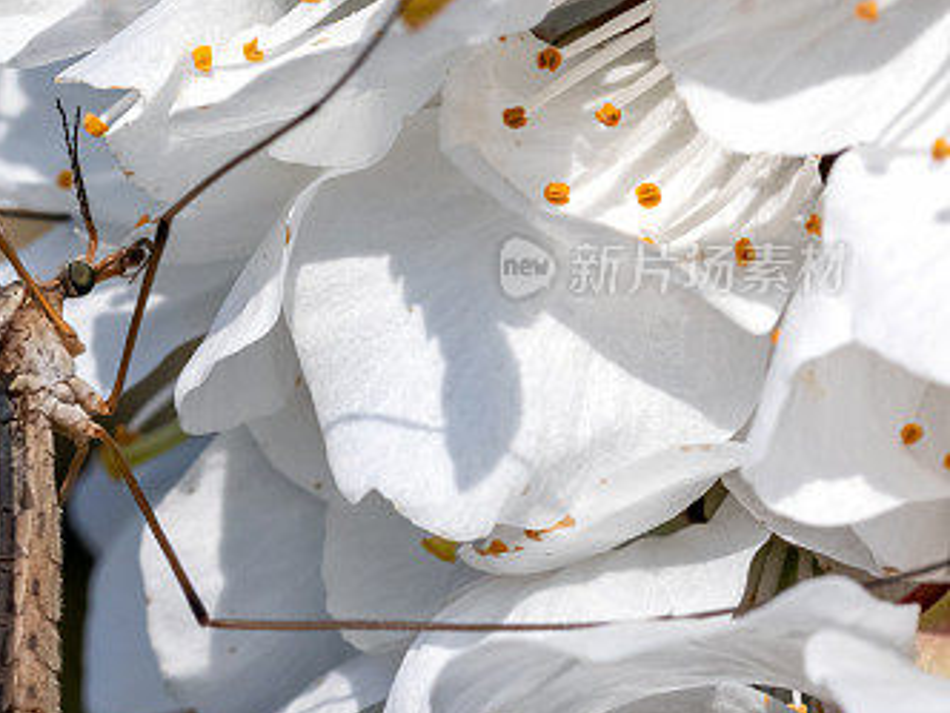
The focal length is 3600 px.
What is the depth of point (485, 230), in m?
0.104
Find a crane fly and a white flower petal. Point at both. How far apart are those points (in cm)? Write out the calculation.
Crane fly: at (35, 379), depth ≈ 12.7 cm
White flower petal: at (490, 359), depth ≈ 10.3 cm
Offset in the image plane ≈ 1.4 cm
Depth offset = 12.7 − 10.3 = 2.4 cm
Distance = √(offset in the image plane² + depth offset²) = √(1.4² + 2.4²) = 2.8 cm
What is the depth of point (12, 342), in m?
0.127
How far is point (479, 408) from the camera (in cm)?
10.2
